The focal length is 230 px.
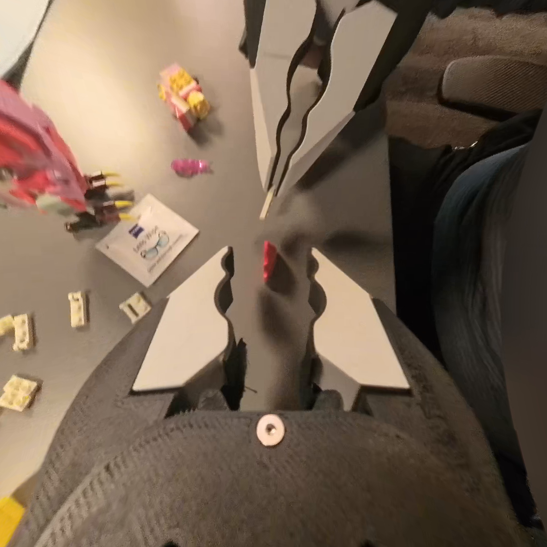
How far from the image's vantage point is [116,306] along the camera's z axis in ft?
0.53

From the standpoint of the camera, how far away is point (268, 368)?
160 mm

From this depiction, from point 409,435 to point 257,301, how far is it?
0.12m

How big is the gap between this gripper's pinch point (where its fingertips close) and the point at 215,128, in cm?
12.5

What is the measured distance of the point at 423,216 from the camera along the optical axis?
0.844 feet

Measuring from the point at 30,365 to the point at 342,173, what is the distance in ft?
0.87

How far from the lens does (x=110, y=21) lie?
207 mm

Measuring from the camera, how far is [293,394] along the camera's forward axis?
157 millimetres

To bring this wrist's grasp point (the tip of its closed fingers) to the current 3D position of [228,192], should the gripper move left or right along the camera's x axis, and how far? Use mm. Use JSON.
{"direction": "left", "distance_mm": 36}

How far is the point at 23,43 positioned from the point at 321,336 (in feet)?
1.10

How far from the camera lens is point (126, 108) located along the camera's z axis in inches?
7.55

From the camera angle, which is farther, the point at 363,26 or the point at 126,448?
the point at 363,26

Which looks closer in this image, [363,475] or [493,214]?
[363,475]

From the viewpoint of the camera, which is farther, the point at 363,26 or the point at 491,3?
the point at 491,3

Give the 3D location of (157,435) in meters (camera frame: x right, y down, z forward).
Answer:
(-0.025, 0.035, 0.049)

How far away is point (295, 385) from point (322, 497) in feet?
0.40

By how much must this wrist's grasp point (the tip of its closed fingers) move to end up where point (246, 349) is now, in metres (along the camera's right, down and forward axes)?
(-0.020, 0.069, 0.009)

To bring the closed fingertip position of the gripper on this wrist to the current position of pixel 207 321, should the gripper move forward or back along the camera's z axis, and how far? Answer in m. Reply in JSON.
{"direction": "back", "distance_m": 0.070}

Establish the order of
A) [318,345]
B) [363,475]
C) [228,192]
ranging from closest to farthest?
[363,475], [318,345], [228,192]

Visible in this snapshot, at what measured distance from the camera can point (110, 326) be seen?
159 mm

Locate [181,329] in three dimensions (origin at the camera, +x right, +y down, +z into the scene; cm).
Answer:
(-3.1, 1.9, 7.9)

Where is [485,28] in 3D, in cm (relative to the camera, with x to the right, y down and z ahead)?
(102.5, -118.5, 111.1)

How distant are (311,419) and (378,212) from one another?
0.18 m

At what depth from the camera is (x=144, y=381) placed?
0.207ft

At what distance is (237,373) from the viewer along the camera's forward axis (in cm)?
15.7

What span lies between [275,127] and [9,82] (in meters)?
0.24

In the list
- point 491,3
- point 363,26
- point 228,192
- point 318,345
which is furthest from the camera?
point 491,3
